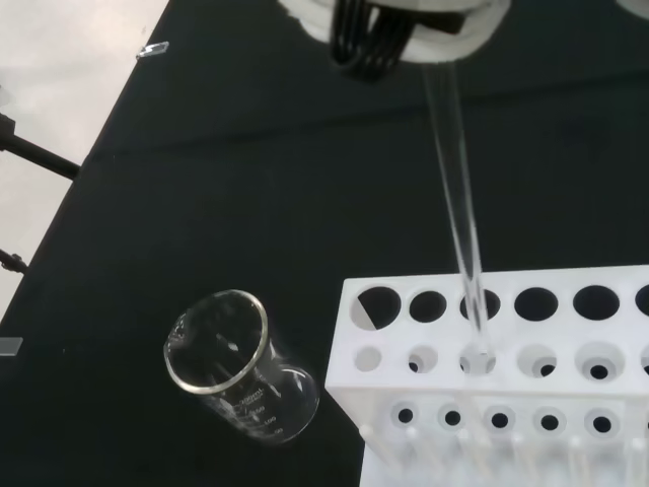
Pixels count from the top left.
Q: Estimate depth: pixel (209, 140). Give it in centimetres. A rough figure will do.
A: 67 cm.
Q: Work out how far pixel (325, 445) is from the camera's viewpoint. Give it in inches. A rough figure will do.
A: 16 in.
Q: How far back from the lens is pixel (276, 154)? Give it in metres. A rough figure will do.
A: 0.62 m.
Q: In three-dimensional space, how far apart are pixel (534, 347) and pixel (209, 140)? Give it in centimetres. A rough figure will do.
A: 46 cm.
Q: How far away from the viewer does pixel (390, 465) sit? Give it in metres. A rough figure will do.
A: 0.37 m.
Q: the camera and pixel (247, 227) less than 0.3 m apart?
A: Nope.
